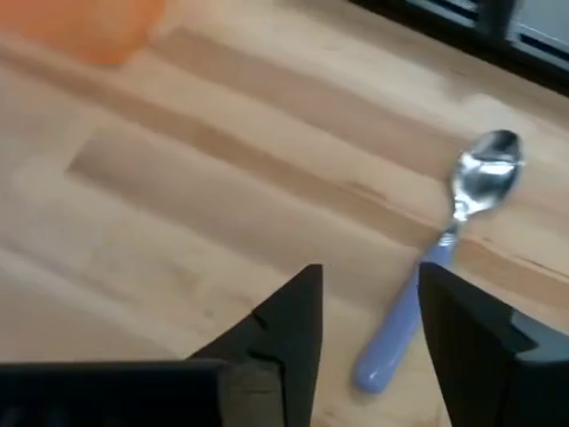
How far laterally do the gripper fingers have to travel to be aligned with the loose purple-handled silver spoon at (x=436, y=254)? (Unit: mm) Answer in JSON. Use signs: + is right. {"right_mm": 47}
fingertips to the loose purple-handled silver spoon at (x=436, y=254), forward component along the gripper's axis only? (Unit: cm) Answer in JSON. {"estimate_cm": 10.3}
